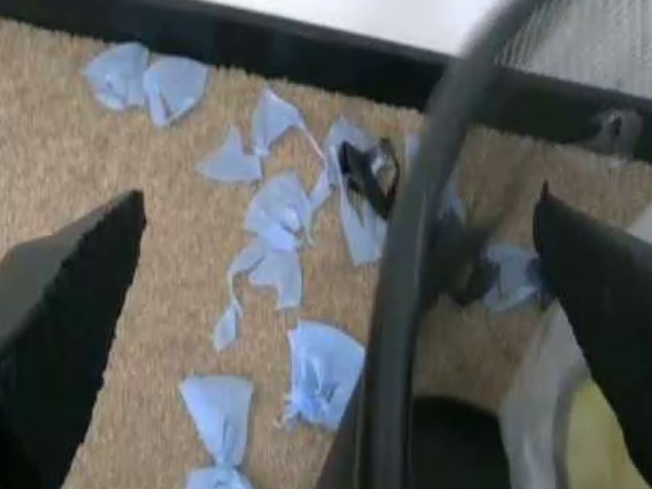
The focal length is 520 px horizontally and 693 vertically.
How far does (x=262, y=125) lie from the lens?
444mm

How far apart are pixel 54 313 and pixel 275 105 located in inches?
14.82

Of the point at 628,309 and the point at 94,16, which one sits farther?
the point at 94,16

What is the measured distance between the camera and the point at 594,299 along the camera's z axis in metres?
0.110

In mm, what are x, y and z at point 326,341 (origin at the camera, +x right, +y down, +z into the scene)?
(0, 52, 378)

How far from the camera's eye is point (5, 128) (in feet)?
1.345

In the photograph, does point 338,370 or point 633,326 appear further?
point 338,370

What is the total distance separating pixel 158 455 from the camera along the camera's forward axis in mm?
334

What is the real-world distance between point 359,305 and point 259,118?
0.150m

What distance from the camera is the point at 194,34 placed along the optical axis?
44.3cm

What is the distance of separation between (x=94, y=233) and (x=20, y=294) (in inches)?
0.76

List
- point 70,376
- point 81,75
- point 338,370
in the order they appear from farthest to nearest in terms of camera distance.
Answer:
point 81,75, point 338,370, point 70,376

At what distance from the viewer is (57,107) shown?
42.4 centimetres

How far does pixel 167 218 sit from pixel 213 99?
0.097m

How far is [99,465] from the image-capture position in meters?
0.326

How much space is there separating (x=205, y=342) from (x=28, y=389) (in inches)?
11.41

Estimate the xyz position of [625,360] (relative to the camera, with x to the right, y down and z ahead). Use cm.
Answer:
(5.5, 1.6, 10.1)

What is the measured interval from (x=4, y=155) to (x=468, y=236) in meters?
0.374

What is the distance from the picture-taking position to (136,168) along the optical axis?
41.2cm

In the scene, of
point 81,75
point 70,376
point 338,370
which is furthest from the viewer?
point 81,75

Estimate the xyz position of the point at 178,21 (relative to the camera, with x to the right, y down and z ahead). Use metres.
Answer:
(-0.127, -0.143, 0.437)

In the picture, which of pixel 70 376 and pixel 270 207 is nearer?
pixel 70 376

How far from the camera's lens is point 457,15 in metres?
0.416
